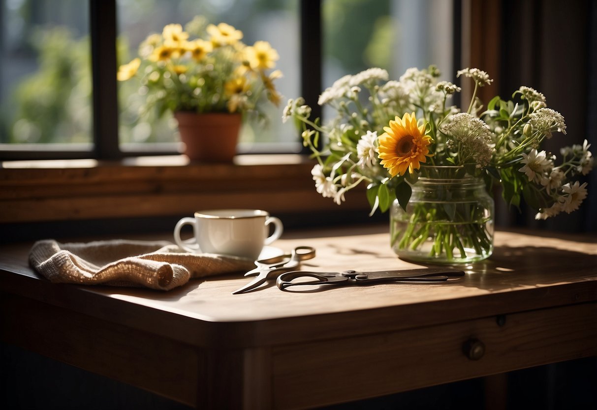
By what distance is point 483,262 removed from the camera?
3.88ft

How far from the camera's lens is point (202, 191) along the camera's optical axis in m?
1.60

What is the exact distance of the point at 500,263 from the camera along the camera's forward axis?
1.18 m

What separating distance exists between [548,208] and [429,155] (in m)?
0.25

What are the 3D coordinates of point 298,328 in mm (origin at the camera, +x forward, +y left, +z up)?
(818, -1, -158)

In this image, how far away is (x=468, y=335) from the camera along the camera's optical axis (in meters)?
0.95

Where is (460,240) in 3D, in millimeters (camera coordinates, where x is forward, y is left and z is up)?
(1169, -296, -64)

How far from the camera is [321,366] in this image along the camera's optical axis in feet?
2.80

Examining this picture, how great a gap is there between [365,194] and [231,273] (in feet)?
2.48

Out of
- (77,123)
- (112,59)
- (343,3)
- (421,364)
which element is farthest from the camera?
(343,3)

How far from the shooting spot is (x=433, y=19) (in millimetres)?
5207

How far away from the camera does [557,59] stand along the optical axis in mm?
1620

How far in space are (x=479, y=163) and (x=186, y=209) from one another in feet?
2.55

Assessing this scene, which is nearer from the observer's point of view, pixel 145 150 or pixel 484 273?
pixel 484 273

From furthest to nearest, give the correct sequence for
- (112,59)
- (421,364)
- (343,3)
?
(343,3) → (112,59) → (421,364)

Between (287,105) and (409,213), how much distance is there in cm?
33

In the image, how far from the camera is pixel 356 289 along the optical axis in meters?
0.98

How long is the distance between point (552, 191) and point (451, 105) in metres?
0.85

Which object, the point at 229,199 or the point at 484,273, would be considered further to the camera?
the point at 229,199

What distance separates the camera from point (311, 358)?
2.77 ft

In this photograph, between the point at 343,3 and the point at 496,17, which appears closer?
the point at 496,17

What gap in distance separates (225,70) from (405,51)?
4220mm

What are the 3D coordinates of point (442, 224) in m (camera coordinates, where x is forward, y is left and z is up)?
(1.14, -0.26, -0.03)
